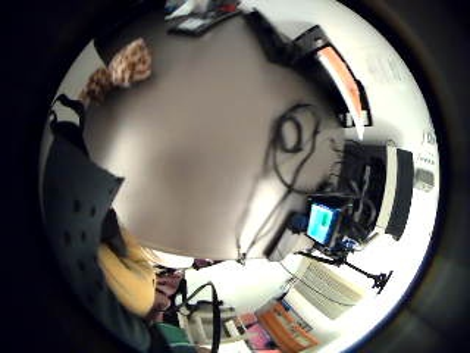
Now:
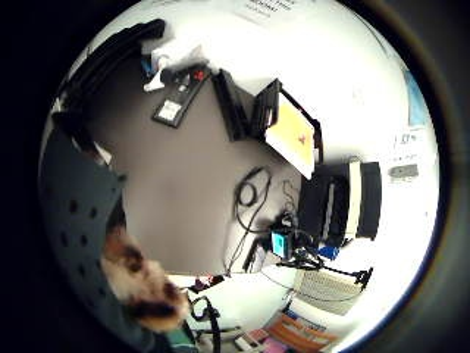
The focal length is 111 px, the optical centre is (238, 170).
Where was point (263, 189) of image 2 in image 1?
[310, 135]
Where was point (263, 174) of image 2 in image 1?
[310, 115]
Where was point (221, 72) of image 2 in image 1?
[254, 11]
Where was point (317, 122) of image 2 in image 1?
[361, 85]
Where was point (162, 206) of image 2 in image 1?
[151, 125]
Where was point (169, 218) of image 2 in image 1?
[158, 146]
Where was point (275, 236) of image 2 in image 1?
[318, 209]
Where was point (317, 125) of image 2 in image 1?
[361, 88]
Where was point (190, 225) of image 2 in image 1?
[192, 165]
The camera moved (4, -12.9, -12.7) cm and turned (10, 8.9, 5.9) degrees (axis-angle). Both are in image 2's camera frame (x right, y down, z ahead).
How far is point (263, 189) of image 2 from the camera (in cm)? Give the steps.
In image 1: (310, 135)
Lens distortion: too large to triangulate
Estimated depth ≈ 41.8 cm
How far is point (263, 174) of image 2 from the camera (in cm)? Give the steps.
In image 1: (310, 115)
Lens distortion: too large to triangulate
Estimated depth ≈ 42.4 cm
